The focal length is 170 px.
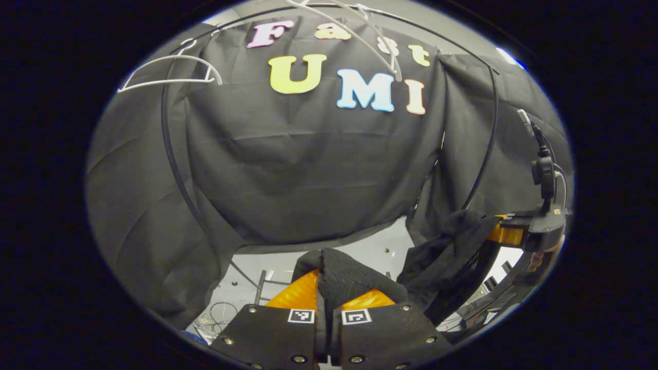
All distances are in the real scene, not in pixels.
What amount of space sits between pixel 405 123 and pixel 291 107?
0.967 ft

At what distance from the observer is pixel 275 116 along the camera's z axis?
324mm

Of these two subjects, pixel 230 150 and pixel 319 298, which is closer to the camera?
pixel 319 298

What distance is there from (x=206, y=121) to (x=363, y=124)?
39.7 centimetres

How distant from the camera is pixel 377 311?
61 millimetres

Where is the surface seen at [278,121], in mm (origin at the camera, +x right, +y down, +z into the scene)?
(-111, -176, 330)

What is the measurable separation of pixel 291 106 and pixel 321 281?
0.370 metres

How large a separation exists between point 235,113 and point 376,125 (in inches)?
13.51

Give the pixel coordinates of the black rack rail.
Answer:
(175, 164)

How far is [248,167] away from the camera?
1.266 ft

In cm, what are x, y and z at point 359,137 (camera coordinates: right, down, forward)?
(7.9, -14.6, 38.4)

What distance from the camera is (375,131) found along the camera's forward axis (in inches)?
14.89

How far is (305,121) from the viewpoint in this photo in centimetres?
34.1

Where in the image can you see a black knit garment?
[437, 257]

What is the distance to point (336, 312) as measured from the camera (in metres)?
0.067

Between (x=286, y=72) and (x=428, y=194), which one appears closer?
(x=286, y=72)

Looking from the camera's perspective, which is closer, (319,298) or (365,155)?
(319,298)

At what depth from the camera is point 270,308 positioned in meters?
0.061

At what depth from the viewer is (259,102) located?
11.79 inches

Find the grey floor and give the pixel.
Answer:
(360,249)
